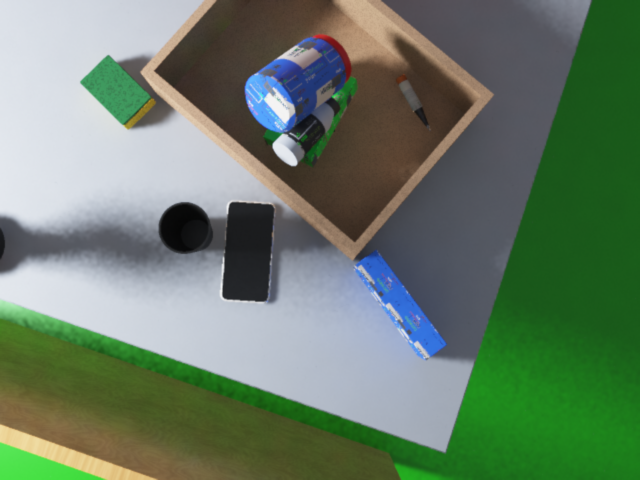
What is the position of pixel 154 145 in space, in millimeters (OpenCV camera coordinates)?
(-257, -147, 1262)

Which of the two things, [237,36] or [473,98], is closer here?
[473,98]

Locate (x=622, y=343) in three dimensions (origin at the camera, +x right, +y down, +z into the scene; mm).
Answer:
(711, 243, 1912)

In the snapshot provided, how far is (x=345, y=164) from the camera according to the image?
125.7 centimetres

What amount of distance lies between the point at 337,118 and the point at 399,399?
432 millimetres

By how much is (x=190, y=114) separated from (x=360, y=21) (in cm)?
31.1

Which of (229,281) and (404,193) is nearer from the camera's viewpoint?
(404,193)

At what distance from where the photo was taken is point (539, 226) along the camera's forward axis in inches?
76.19

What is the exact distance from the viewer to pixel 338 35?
1.27m

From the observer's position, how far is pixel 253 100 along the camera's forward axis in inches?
43.09

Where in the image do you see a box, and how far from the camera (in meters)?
[399, 305], 1.147 meters

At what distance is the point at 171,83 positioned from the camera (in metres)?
1.25

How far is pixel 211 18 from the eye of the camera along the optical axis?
119.2 cm

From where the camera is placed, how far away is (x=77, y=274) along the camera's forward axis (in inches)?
49.07

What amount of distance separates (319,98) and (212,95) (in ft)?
0.78

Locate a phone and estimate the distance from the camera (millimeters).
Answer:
(248, 251), 1240 millimeters

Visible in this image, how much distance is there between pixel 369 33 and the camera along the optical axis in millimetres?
1269

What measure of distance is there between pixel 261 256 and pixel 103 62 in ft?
1.25

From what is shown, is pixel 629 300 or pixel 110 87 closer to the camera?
pixel 110 87
